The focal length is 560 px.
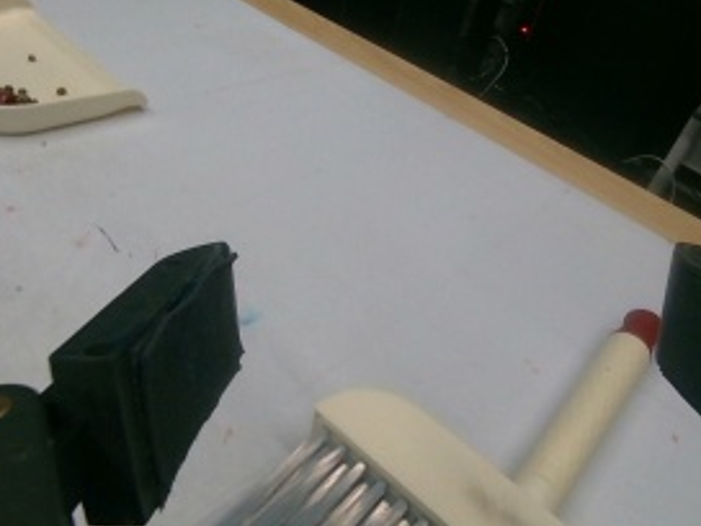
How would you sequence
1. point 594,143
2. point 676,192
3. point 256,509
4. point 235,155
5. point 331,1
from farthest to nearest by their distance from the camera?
point 594,143 → point 676,192 → point 331,1 → point 235,155 → point 256,509

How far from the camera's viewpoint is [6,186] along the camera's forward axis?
0.313 metres

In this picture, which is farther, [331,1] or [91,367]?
[331,1]

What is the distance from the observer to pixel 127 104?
0.382 m

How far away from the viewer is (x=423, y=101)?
0.522 meters

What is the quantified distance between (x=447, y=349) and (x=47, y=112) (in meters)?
0.274

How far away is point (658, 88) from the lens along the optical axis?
150.3 centimetres

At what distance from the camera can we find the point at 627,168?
166.3 cm

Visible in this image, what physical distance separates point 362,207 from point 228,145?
101mm

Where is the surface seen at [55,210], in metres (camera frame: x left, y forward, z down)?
(0.152, 0.306, -0.028)

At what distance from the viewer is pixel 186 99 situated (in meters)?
0.414

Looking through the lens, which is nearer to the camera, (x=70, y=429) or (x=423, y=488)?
(x=70, y=429)

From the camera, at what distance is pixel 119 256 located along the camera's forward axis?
0.287 metres

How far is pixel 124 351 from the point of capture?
67 millimetres

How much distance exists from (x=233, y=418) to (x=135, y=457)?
0.167 meters

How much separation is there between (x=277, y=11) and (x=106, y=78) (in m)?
0.276

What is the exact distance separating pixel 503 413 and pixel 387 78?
38.9 cm

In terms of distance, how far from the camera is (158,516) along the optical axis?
7.81 inches

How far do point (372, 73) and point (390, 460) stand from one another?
1.418 feet

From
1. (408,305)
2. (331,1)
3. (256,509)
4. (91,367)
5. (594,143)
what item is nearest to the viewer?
(91,367)

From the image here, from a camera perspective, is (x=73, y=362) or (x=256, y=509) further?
(x=256, y=509)

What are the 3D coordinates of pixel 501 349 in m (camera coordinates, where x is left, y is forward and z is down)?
(-0.077, 0.279, 0.044)

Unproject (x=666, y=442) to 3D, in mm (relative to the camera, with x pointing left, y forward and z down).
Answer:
(-148, 249, 84)
